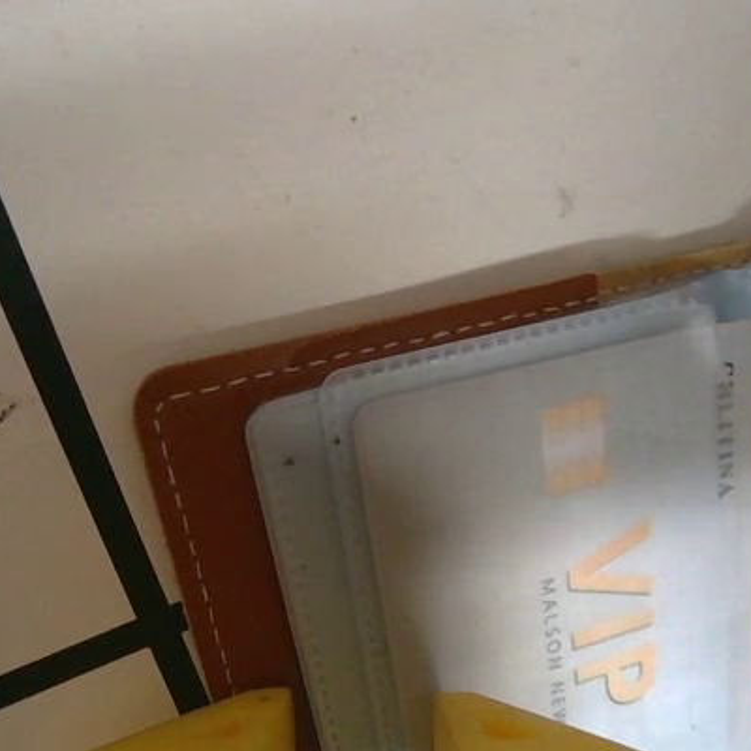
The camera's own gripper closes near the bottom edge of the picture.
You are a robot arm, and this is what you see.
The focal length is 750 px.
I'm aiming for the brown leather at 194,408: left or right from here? Left.
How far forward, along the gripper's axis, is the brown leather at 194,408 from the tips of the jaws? Around 6 mm.
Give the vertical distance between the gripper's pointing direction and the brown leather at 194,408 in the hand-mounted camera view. Up by 41 mm.
